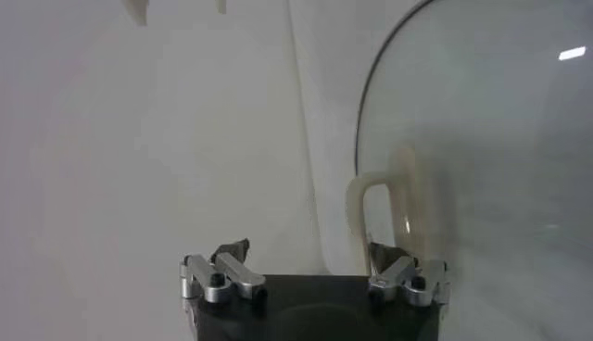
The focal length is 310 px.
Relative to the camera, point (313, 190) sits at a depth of 0.574 m.
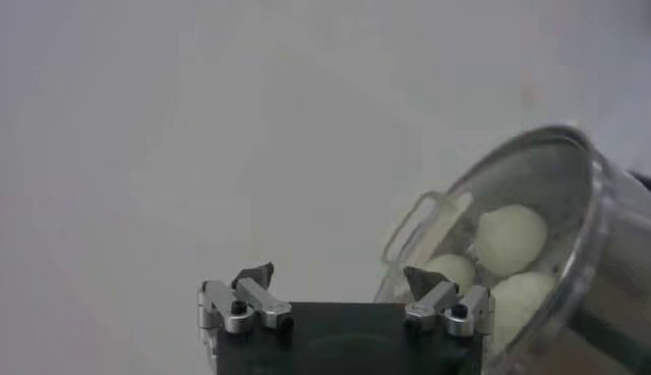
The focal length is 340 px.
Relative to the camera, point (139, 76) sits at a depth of 0.643 m.
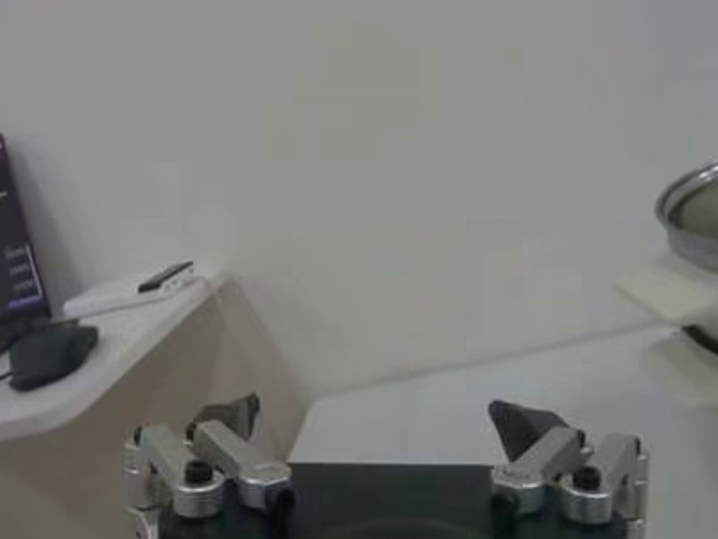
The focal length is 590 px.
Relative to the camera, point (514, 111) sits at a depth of 0.660 m.
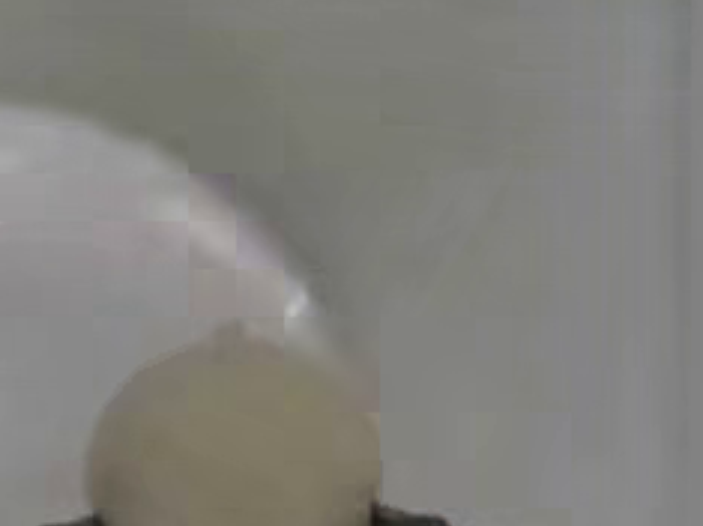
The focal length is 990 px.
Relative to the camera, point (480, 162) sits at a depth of 0.498 m.
